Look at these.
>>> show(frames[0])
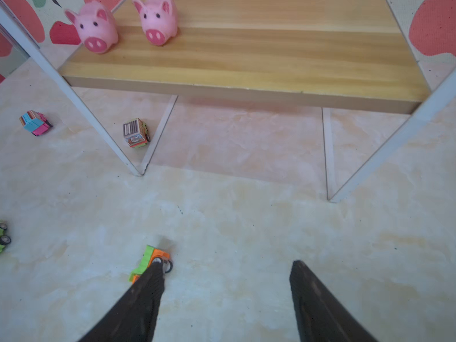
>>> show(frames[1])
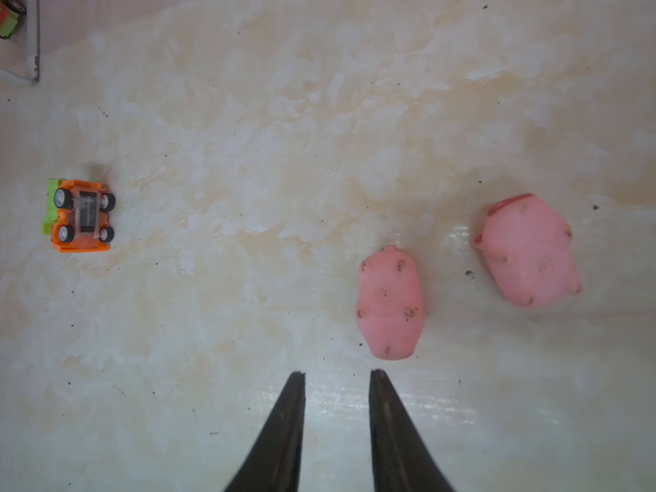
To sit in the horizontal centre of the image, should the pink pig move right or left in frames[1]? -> left
